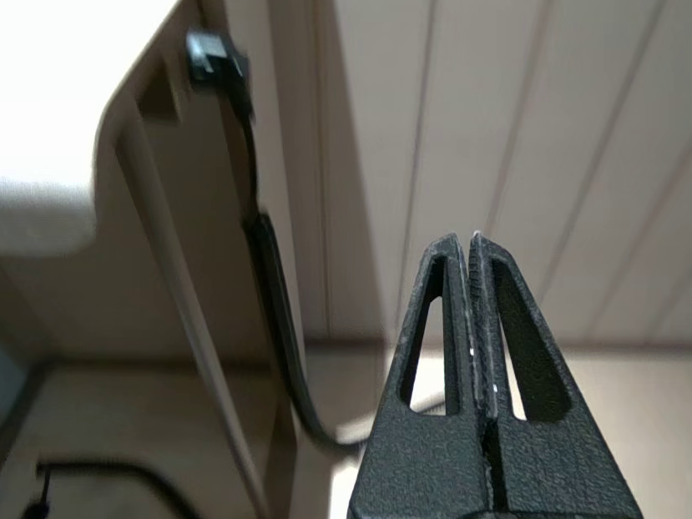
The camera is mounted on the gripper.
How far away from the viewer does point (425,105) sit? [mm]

About 676 mm.

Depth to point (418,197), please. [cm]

Around 79.4 cm.

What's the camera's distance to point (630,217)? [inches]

30.3 in or so.

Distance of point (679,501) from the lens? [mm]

Close to 836 mm.

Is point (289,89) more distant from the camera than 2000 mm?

No.

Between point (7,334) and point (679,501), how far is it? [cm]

I get 123.0 cm.

